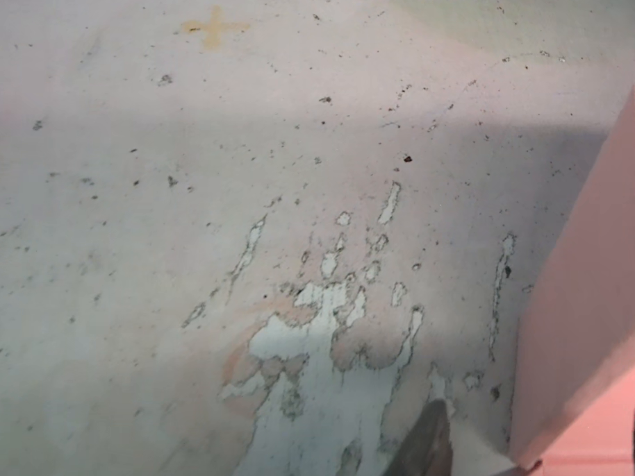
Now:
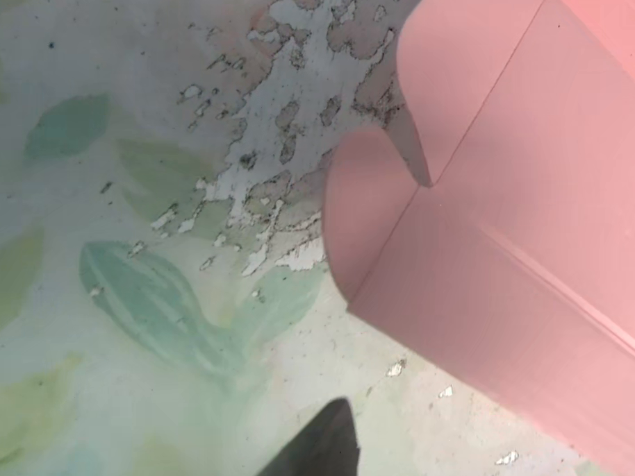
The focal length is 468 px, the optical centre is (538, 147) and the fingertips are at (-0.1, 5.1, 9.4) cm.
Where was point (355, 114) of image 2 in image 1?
[385, 461]
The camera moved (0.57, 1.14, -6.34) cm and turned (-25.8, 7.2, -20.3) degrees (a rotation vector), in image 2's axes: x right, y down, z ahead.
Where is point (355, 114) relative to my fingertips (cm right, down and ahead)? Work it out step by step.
Match in image 1: (385, 461)
Lens distortion: small
Corrected for the turn = (385, 461) rotated by (25.8, -7.2, 20.3) degrees = (288, 154)
Disparity in x = 288 − 355 = -67 px
Pixels from centre = 288 − 538 = -250 px
Depth = (focal length × move right − pixels from centre × move ahead) ÷ disparity = (468 × 0.57 − (-250) × (-6.34)) ÷ (-67) = (266.76 − 1585) ÷ (-67) = -1318.24 ÷ (-67) = 19.7 cm
Right of the camera = (x − centre x) × depth ÷ focal length = (355 − 538) × 19.7 ÷ 468 = -7.7 cm
Down from the camera = (y − centre y) × depth ÷ focal length = (114 − 147) × 19.7 ÷ 468 = -1.4 cm
From the fingertips = (right, down, depth) − fingertips = (-7.7, -1.4, 19.7) − (-0.1, 5.1, 9.4) = (-7.6, -6.5, 10.3) cm
Would closing now pinch that exact spot? no
